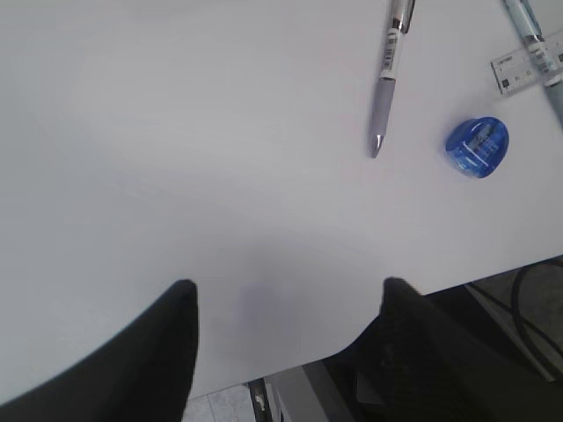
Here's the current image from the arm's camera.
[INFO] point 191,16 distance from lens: 28.4 cm
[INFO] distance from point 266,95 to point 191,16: 7.0 cm
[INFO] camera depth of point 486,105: 32.4 cm
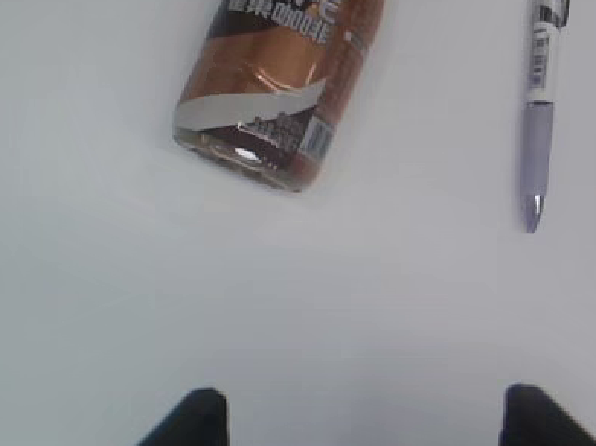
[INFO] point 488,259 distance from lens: 32.0 cm
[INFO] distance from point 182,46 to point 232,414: 15.4 cm
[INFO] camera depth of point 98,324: 31.1 cm
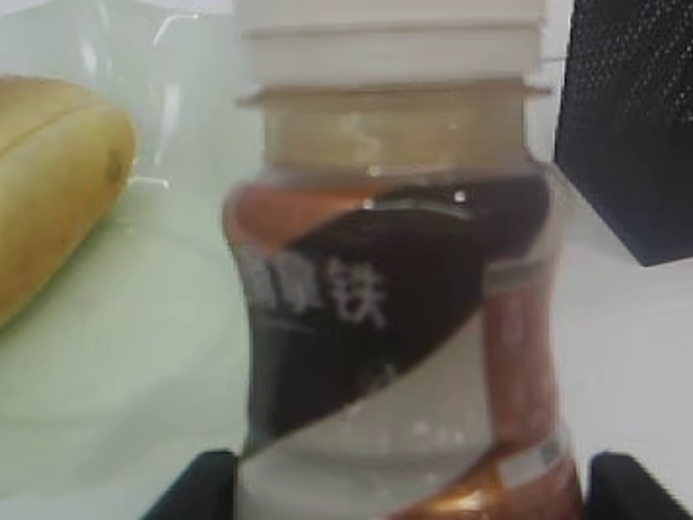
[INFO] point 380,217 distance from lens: 8.8 cm
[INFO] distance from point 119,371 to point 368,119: 20.3 cm
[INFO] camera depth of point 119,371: 27.9 cm
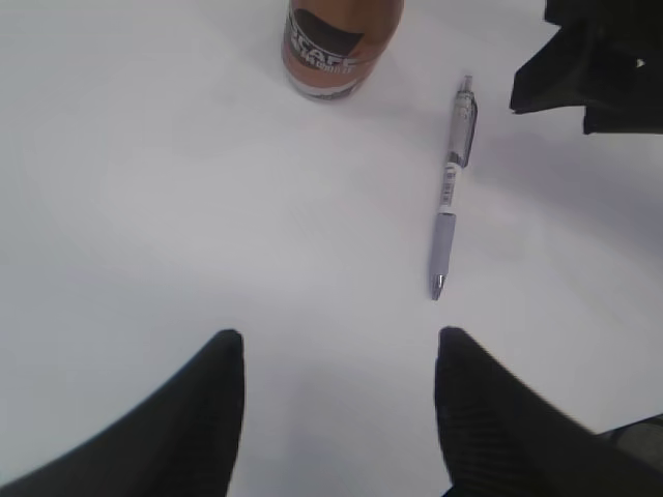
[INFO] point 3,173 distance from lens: 27.1 cm
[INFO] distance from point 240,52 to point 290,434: 22.1 cm
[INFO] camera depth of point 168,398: 8.7 cm
